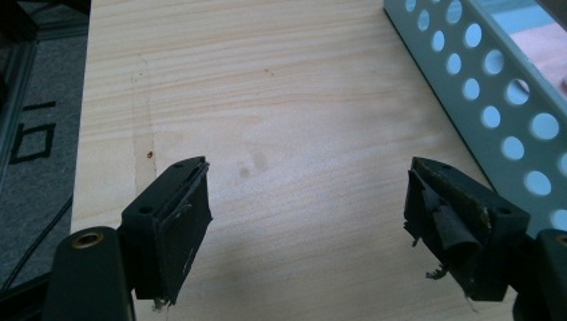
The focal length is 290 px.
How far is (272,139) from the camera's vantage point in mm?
143

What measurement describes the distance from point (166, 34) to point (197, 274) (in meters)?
0.143

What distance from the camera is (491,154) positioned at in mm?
125

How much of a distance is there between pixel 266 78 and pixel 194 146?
0.055 metres

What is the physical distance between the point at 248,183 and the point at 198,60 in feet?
0.272

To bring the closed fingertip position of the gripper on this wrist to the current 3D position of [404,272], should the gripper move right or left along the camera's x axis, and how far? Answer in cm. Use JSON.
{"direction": "right", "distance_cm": 3.9}

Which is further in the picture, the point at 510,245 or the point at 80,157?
the point at 80,157

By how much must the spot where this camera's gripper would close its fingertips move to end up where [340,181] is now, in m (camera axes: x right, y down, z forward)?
(0.016, 0.002, 0.019)

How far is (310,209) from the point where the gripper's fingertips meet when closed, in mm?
19

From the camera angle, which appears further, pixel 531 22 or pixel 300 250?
pixel 531 22

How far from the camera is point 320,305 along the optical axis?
110mm

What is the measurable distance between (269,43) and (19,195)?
1048 mm

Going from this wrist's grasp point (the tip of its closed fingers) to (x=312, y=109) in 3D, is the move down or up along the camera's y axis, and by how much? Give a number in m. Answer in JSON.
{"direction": "up", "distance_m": 0.034}

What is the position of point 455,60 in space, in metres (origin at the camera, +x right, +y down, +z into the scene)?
(0.080, -0.047, 0.134)

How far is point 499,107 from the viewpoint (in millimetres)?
116

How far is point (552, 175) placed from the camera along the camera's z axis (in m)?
0.100

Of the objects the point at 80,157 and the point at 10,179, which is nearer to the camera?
the point at 80,157

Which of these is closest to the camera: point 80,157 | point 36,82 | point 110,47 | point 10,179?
point 80,157

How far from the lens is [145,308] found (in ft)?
0.308

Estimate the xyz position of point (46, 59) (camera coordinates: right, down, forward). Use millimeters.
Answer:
(-907, -387, 1099)

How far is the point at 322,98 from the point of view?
0.155 metres

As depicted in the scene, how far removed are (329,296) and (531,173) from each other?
90mm

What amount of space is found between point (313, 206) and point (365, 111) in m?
0.059

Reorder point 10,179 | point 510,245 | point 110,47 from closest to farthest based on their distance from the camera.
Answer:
point 510,245, point 110,47, point 10,179

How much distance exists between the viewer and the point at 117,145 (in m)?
0.142

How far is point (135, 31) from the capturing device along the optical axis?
0.178m

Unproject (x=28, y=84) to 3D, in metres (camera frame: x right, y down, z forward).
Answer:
(-0.925, -0.275, 1.045)
